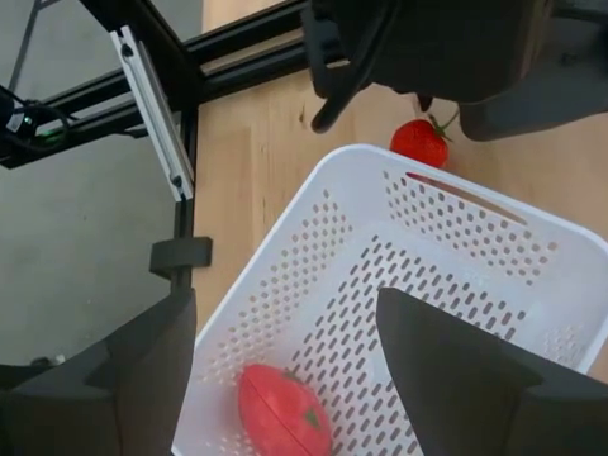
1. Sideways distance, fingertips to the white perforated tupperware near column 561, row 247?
right 12.8 cm
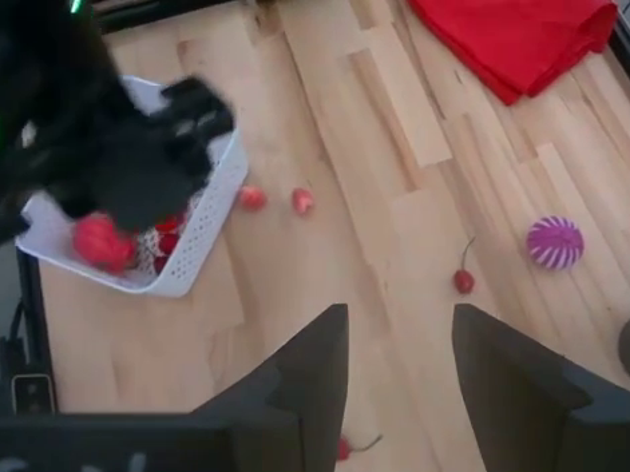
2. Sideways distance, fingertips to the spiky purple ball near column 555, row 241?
right 17.8 cm
